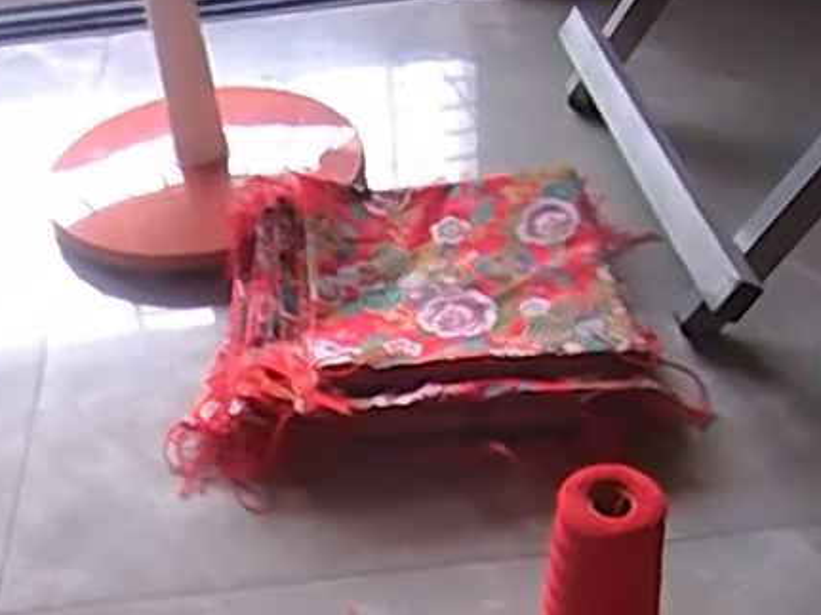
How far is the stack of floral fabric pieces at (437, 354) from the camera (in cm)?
78.1
